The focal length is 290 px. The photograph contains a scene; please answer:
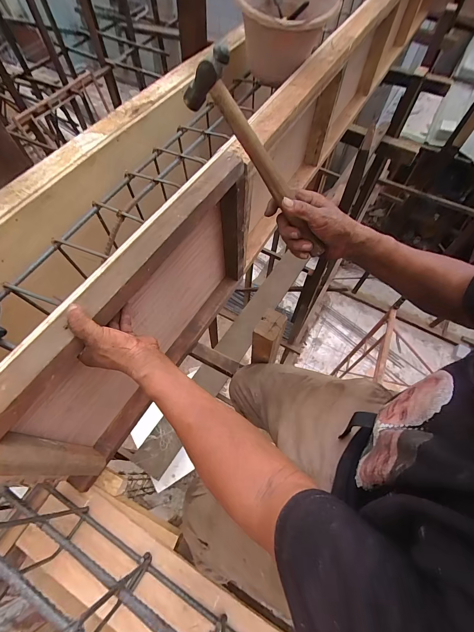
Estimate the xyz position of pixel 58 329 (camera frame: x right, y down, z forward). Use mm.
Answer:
(-241, 19, 396)

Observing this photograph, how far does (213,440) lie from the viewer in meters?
0.33

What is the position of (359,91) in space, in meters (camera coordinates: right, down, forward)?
(0.550, -1.014, 1.321)

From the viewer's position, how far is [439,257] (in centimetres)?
43.8

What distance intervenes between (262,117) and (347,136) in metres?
0.92

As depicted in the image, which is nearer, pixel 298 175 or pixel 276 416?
pixel 276 416

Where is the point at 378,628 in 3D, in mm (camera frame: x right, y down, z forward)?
(70, 155, 145)

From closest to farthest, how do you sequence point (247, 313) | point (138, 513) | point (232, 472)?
point (232, 472), point (138, 513), point (247, 313)

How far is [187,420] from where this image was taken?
35.1 cm

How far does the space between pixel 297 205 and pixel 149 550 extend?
708 mm

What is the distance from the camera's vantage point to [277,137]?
2.127 ft

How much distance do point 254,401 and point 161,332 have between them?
0.27 metres

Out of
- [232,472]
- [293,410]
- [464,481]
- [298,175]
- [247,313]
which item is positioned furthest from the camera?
[247,313]

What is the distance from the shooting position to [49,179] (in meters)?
0.54

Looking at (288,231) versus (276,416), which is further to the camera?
(276,416)

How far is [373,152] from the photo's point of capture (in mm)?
1274

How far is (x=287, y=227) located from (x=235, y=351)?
1.51 metres

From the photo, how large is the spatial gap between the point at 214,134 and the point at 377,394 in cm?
66.5

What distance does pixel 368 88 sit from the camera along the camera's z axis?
1.36 metres

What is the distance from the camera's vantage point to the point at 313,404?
1.743 feet

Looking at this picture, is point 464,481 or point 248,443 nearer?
point 464,481

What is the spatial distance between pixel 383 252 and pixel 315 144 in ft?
2.62

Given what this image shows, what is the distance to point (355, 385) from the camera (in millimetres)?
540
